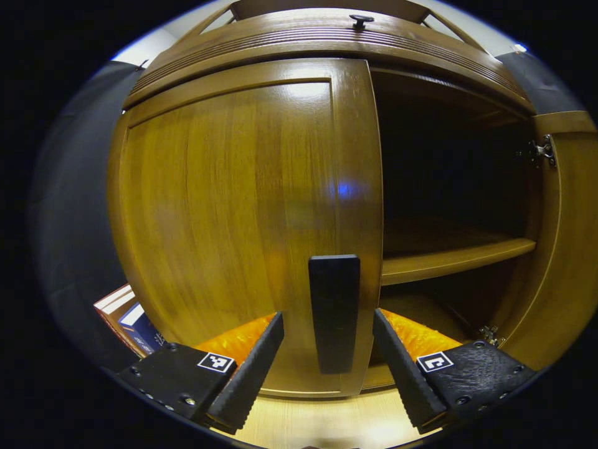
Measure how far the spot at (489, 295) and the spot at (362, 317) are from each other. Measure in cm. 30.3 centimetres
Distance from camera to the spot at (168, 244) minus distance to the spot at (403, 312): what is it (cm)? -23.5 centimetres
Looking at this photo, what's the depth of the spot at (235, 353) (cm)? 8.6 centimetres
